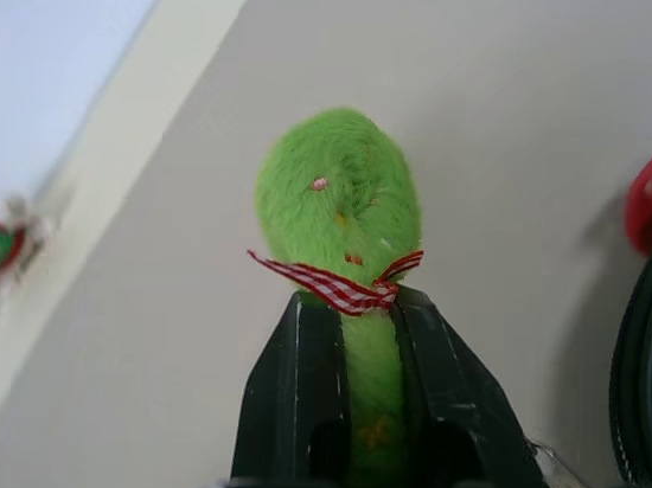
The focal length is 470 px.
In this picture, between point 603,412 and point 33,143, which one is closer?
point 603,412

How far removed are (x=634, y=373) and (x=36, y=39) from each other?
0.467m

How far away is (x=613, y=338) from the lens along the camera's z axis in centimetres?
12.0

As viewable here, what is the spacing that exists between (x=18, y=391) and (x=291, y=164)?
13.20 inches

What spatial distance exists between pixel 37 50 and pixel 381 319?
43.7 centimetres

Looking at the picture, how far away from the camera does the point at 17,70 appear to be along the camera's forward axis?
0.387 meters

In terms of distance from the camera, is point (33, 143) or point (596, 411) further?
point (33, 143)

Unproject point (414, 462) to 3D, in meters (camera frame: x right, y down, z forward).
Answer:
(0.013, 0.031, 0.066)

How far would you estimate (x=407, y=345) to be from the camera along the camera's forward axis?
74mm

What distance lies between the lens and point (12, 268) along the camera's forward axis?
38.3 centimetres

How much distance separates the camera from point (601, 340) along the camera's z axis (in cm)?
12.1

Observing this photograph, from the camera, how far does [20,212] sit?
33.1cm

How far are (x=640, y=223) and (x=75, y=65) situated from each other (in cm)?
44.5

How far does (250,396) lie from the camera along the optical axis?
0.218 feet

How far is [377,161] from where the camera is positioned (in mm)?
101

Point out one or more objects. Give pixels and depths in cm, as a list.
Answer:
- green charm (342,204): 9.4 cm

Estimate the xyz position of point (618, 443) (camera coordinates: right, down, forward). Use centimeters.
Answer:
(6.9, 4.7, 10.9)
